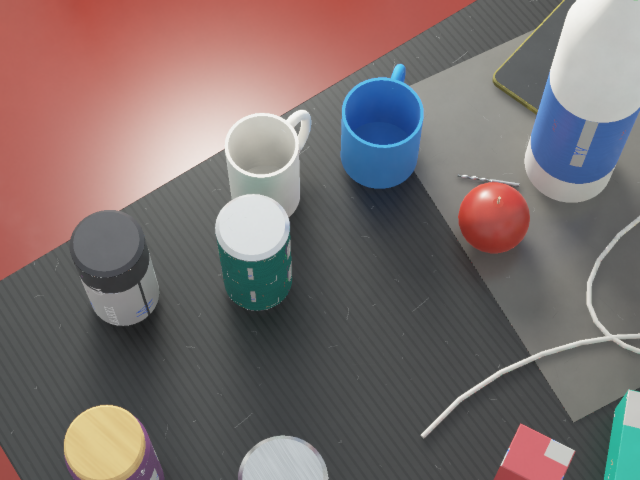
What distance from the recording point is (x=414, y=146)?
3.993ft

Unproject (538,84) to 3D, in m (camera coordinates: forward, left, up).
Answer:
(1.306, -0.227, 0.161)

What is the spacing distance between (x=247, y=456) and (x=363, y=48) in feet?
4.462

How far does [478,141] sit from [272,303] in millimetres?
278

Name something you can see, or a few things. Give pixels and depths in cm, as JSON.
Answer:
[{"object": "can", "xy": [255, 251], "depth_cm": 110.0}, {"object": "mug", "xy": [267, 154], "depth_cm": 125.1}]

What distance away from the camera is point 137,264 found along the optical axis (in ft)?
3.622

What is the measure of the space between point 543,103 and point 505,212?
10.7 cm

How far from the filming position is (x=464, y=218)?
1198 mm

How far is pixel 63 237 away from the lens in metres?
2.117

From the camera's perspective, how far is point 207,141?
219.8 cm

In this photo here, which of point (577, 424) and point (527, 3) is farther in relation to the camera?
point (527, 3)

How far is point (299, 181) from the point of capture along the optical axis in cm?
123.0

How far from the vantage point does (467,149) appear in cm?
128.2

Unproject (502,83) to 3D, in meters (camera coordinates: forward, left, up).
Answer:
(1.307, -0.189, 0.162)

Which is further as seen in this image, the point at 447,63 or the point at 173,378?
the point at 447,63

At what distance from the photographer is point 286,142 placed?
3.977ft

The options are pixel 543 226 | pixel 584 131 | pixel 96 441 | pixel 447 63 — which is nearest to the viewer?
pixel 96 441

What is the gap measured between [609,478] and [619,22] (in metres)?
0.396
